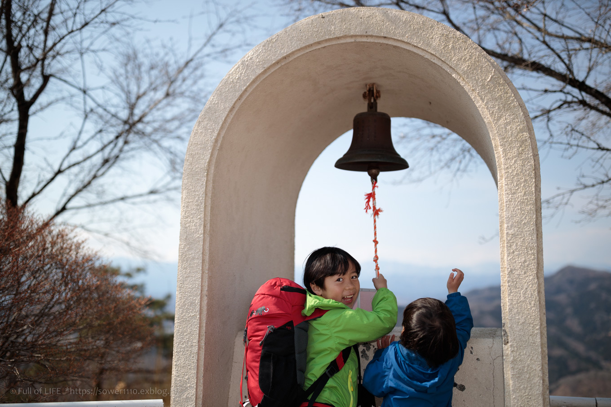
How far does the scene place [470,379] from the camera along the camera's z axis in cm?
244

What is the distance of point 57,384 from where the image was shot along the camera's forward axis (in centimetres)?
445

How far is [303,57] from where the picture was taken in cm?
271

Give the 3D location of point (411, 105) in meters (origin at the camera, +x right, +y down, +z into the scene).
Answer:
(0.84, -0.77, 3.56)

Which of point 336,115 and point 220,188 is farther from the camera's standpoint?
point 336,115

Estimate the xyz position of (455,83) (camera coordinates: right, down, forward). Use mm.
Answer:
(837, -668, 2510)

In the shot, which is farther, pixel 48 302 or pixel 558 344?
pixel 558 344

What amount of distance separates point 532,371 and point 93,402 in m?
2.54

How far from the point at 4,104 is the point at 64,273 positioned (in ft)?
9.43

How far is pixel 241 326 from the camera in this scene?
3135 mm

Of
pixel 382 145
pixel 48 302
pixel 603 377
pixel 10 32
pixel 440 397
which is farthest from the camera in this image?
pixel 603 377

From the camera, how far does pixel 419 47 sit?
247 cm

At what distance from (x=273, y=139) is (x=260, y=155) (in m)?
0.18

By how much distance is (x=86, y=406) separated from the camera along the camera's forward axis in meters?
2.79

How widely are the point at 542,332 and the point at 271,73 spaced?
2.02m

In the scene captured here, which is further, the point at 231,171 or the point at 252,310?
the point at 231,171

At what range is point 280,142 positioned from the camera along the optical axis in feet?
11.7

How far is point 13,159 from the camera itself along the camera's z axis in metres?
6.12

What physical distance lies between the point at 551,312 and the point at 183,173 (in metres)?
16.1

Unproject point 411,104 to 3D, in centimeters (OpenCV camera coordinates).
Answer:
(83, -78, 353)

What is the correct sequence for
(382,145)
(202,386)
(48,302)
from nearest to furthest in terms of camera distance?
1. (202,386)
2. (382,145)
3. (48,302)

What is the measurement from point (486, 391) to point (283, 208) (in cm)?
215

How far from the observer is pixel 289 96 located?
310cm
